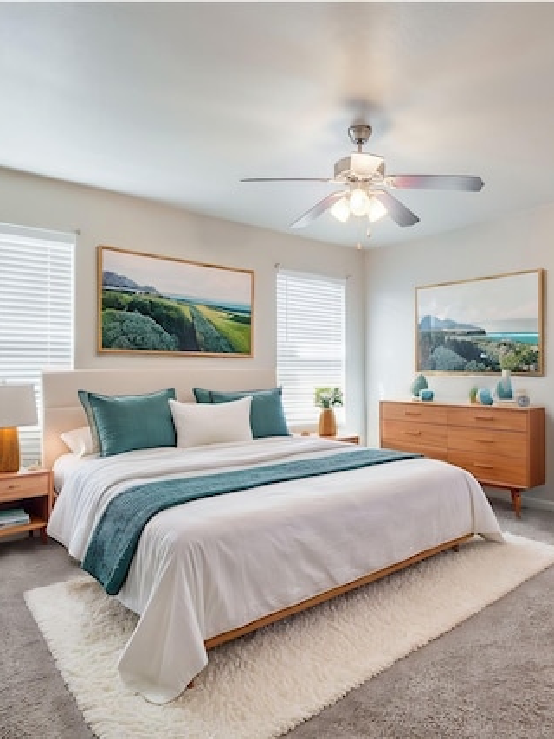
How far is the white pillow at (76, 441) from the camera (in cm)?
364.6
